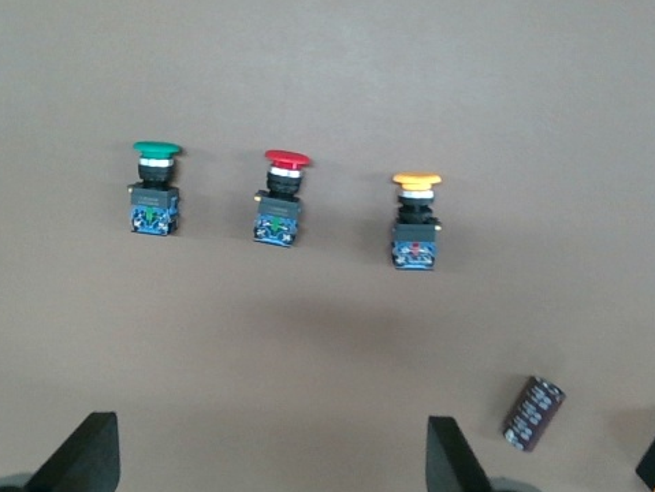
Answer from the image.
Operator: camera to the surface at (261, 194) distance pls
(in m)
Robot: 0.447 m
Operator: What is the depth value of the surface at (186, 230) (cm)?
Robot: 48.0 cm
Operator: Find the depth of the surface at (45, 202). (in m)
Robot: 0.480 m
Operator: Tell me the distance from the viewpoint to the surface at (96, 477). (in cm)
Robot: 13.4 cm
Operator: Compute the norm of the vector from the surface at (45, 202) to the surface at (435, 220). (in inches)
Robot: 13.9 in
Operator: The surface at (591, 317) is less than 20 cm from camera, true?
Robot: no
